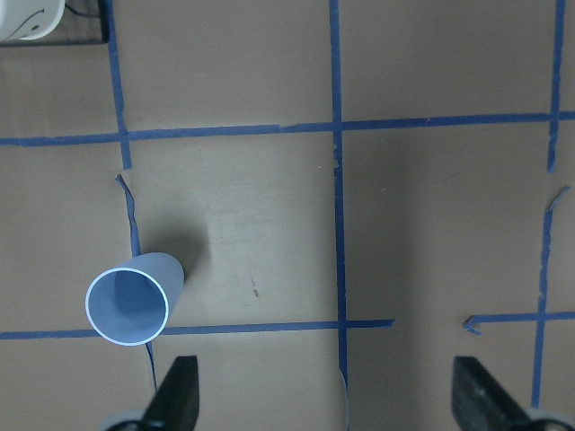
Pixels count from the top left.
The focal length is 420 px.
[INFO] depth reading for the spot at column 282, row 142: 0.469 meters
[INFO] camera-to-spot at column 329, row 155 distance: 0.471 meters
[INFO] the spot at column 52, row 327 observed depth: 0.515 meters
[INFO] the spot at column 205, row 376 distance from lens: 0.525 meters
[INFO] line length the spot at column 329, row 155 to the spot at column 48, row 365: 0.437 meters
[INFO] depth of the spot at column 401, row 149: 0.469 meters
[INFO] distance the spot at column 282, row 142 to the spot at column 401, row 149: 0.134 meters
